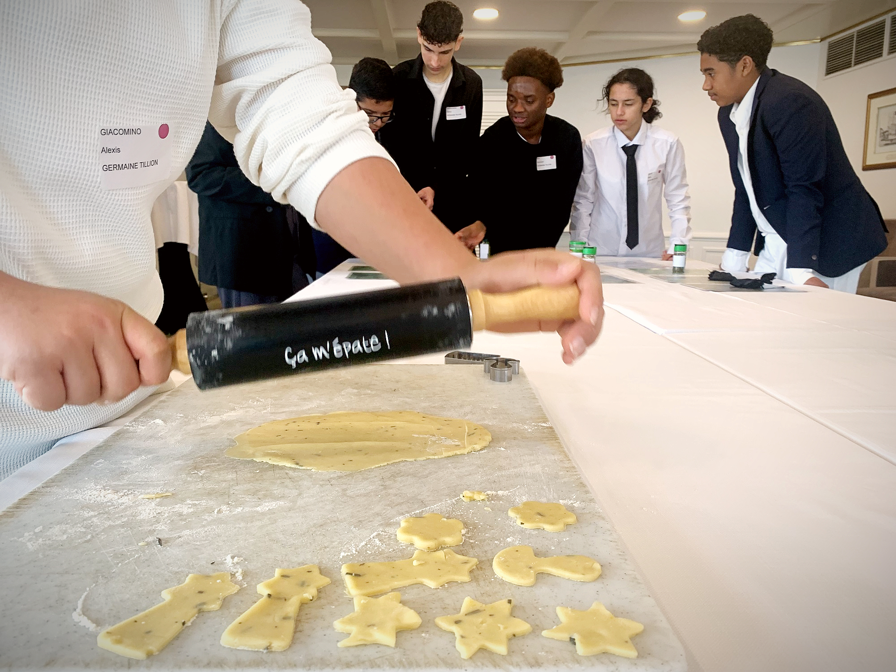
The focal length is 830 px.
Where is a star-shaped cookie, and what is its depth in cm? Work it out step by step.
Position in the image: (407, 571)
Edge pixels: (344, 579), (476, 561)
Apparent span = √((476 - 344)² + (579 - 561)²) = 133 px
Real span ≈ 9.8 cm
Distance = focal length × real span / apparent span = 830 × 9.8 / 133 = 61.2 cm
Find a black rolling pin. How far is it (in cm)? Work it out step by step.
Position in the image: (351, 329)
Edge pixels: (172, 354), (577, 296)
Apparent span = √((577 - 172)² + (354 - 296)²) = 409 px
Real span ≈ 34.7 cm
Distance = focal length × real span / apparent span = 830 × 34.7 / 409 = 70.4 cm
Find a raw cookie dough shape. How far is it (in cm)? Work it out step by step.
Position in the image: (358, 439)
Edge pixels: (224, 453), (491, 435)
Apparent span = √((491 - 224)² + (453 - 435)²) = 268 px
Real span ≈ 27.2 cm
Distance = focal length × real span / apparent span = 830 × 27.2 / 268 = 84.2 cm
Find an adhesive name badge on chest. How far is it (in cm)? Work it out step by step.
Position in the image: (133, 155)
Edge pixels: (98, 165), (173, 144)
Apparent span = √((173 - 98)² + (165 - 144)²) = 78 px
Real span ≈ 7.5 cm
Distance = focal length × real span / apparent span = 830 × 7.5 / 78 = 79.8 cm
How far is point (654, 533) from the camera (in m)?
0.683
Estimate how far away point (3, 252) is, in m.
0.744
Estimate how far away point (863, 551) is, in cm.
65.4
